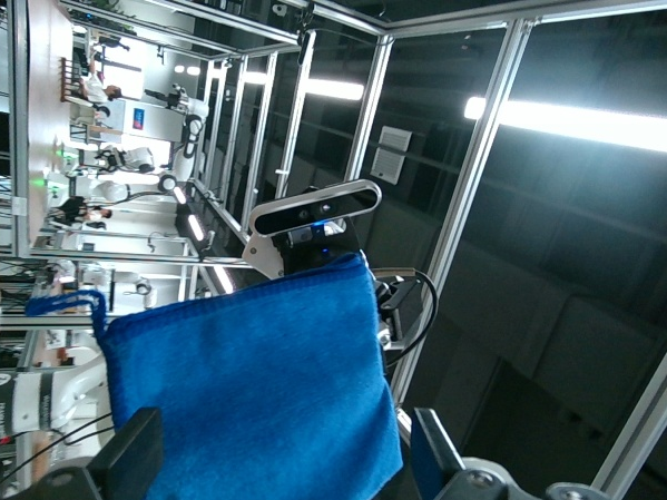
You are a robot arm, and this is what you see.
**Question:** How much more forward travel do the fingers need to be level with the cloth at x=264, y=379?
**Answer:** Around 3.0 centimetres

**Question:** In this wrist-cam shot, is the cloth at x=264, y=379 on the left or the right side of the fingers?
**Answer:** Left

